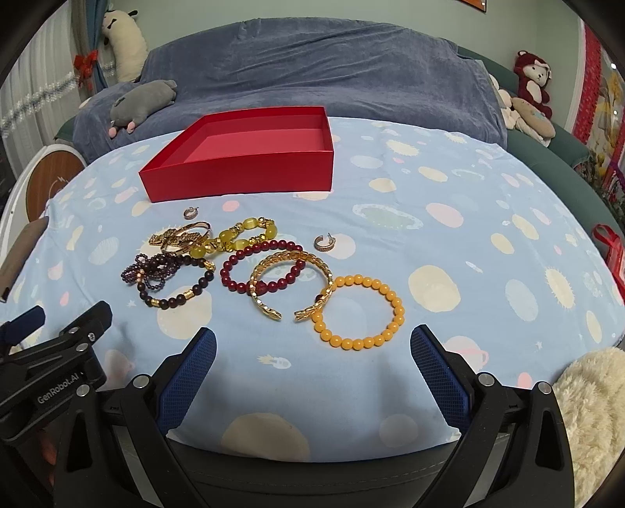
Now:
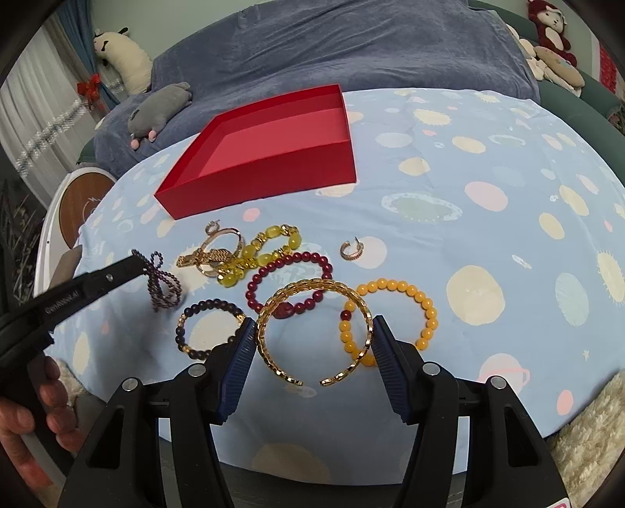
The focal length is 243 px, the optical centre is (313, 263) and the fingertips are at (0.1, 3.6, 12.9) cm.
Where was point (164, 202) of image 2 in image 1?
[145, 182]
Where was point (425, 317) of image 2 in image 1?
[392, 308]
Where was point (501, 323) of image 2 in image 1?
[457, 312]
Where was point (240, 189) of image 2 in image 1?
[223, 182]
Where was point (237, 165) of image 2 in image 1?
[224, 157]
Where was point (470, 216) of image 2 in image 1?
[430, 228]
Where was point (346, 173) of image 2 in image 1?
[323, 182]
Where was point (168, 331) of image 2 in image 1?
[136, 302]
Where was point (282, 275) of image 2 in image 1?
[258, 258]
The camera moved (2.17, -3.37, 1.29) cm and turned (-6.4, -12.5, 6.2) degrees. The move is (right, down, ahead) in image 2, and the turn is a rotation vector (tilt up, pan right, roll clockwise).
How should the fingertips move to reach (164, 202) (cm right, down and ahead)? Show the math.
In image 1: (145, 182)
Lens distortion: too large to triangulate
Depth by eye ≈ 25.5 cm
Right of the camera ≈ -18.7 cm
Down from the camera ≈ -7.6 cm
From the fingertips = (right, down, depth) - fingertips = (-18.7, -7.6, 25.5) - (0.1, 3.6, 12.9) = (-18.8, -11.2, 12.6) cm
If I closed now, would that point be between the fingertips? no
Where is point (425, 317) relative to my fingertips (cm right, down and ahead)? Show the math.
In image 1: (392, 308)
Lens distortion: too large to triangulate
Depth by eye ≈ 14.6 cm
Right of the camera ≈ 7.4 cm
Down from the camera ≈ 3.6 cm
From the fingertips = (right, down, depth) - fingertips = (7.4, 3.6, 14.6) - (0.1, 3.6, 12.9) = (7.3, 0.0, 1.7) cm
If I closed now, would that point be between the fingertips? no
